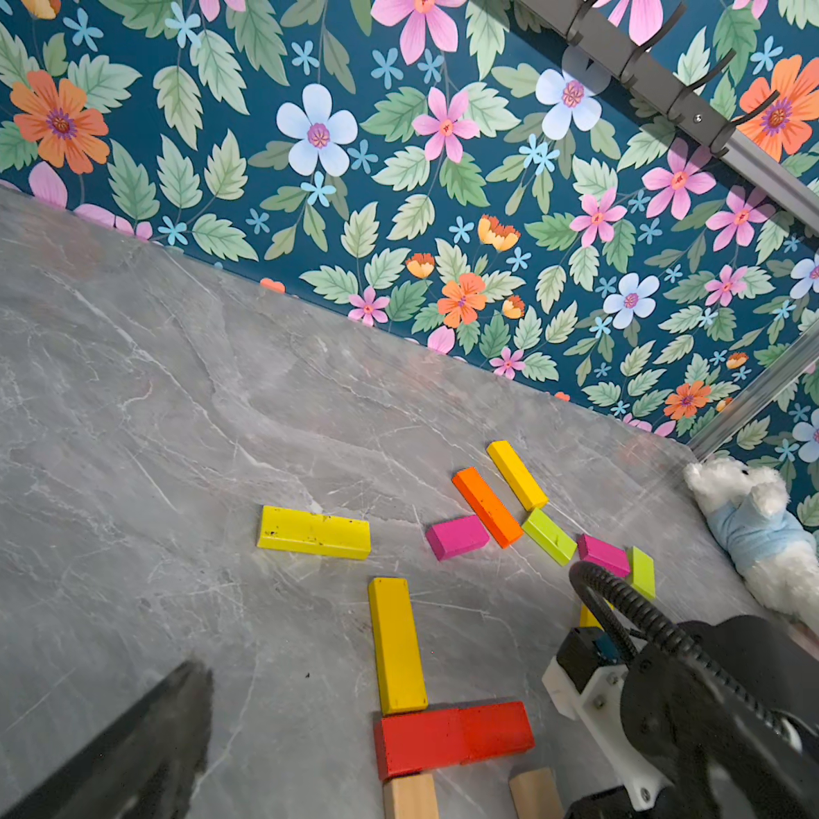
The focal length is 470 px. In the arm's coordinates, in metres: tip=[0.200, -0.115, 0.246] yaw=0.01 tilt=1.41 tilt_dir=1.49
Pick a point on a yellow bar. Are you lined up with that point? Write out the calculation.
Yellow bar: at (397, 645)
Spot straight below the gripper: below the picture
Offset right in the picture ≈ 0.076 m
Offset up in the picture ≈ 0.132 m
Picture right, in the arm's axes = (cos(yaw), sin(yaw)) = (cos(0.01), sin(0.01)) = (1.000, 0.010)
Picture up, in the arm's axes = (-sin(yaw), cos(yaw)) = (-0.010, 1.000)
Move = offset right · picture right + offset up · picture up = 0.076 · (1.000, 0.010) + 0.132 · (-0.010, 1.000) = (0.075, 0.133) m
Target = tip + move = (0.200, -0.115) + (0.075, 0.133) = (0.275, 0.018) m
Length of the move = √(0.075² + 0.133²) = 0.153 m
Lined up (within 0.02 m)? 0.153 ≥ 0.02, so no
